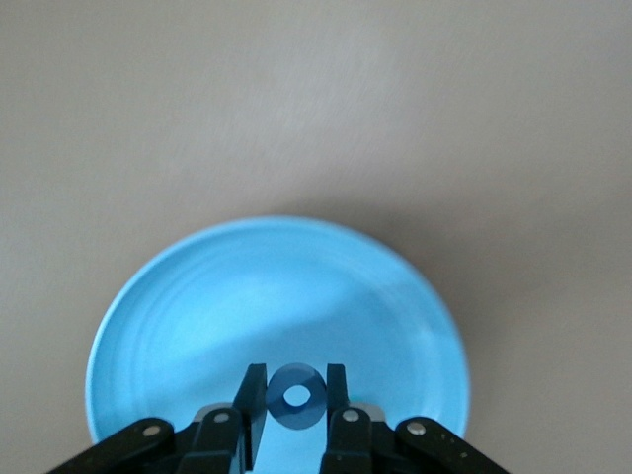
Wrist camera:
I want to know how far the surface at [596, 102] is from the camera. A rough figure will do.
around 8 inches

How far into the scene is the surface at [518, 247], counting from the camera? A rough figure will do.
around 8 inches

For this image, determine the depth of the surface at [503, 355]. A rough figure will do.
around 9 inches

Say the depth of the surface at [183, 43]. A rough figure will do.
around 8 inches

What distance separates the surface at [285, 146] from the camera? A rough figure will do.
around 8 inches

